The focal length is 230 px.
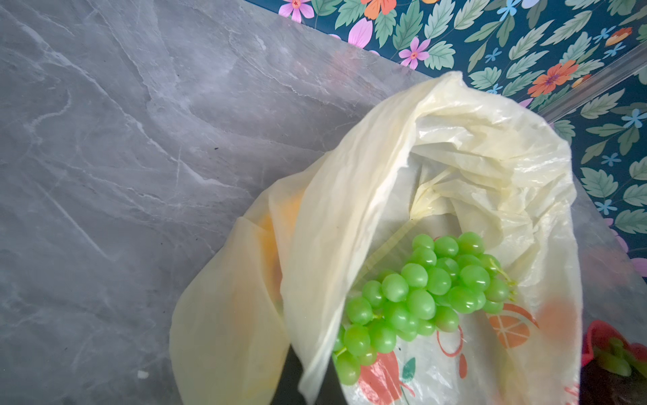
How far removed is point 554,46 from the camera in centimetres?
46.4

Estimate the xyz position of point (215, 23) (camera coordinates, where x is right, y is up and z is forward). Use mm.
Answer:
(-118, 203, 273)

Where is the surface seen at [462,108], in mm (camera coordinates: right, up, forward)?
(91, 54, 138)

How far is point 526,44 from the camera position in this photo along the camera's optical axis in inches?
17.81

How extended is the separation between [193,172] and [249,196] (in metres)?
0.047

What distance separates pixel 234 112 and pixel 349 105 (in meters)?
0.155

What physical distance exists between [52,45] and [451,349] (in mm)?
420

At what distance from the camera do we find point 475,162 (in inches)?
7.41

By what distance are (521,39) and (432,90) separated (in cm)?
54.0

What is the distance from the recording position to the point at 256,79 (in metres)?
0.258

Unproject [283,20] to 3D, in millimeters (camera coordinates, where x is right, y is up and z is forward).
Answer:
(-44, 250, 332)

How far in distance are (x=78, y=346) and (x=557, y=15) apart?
2.471 ft

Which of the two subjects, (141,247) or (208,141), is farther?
(208,141)

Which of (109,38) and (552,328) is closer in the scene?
(552,328)

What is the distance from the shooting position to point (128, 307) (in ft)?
0.443

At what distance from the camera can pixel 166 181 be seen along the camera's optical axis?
0.174 meters

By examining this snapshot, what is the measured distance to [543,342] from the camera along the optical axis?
181 mm

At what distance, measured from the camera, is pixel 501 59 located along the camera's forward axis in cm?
47.3

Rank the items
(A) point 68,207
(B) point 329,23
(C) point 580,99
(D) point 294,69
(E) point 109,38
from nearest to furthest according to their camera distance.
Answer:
(A) point 68,207
(E) point 109,38
(D) point 294,69
(B) point 329,23
(C) point 580,99

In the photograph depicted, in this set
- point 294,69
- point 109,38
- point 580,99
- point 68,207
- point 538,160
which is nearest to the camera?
point 68,207

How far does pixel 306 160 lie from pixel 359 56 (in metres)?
0.247

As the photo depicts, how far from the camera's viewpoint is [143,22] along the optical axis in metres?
0.232

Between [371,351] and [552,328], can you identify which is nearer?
[371,351]
